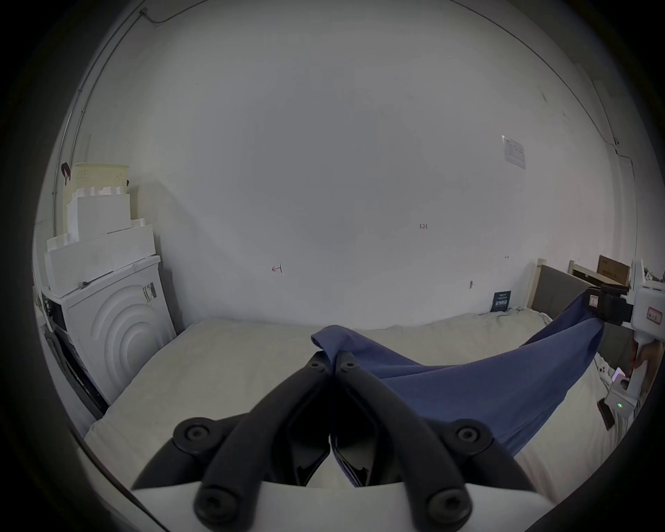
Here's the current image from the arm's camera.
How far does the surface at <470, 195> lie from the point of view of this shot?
765 millimeters
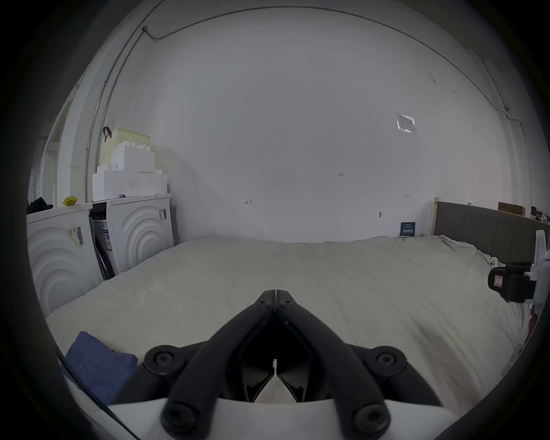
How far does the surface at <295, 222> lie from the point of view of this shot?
1115 millimeters
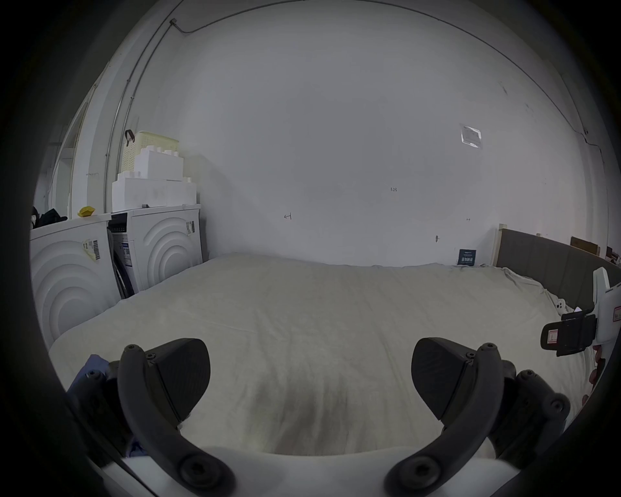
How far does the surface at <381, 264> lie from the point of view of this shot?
1102 millimeters
